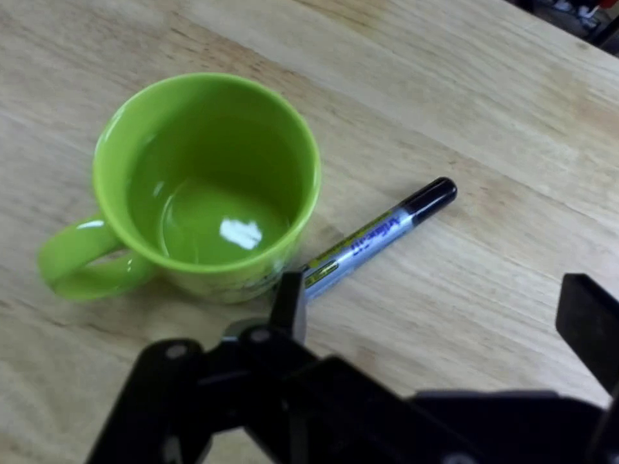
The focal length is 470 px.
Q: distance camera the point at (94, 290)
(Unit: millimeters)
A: 221 millimeters.
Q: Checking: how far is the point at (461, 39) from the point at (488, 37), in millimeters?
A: Around 22 millimeters.
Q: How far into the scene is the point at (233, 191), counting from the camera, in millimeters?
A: It's about 281 millimeters away.
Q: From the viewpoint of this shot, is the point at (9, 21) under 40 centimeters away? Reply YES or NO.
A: YES
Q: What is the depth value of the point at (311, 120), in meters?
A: It's roughly 0.306 meters from the lens.
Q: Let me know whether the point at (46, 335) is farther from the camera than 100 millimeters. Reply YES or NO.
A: YES
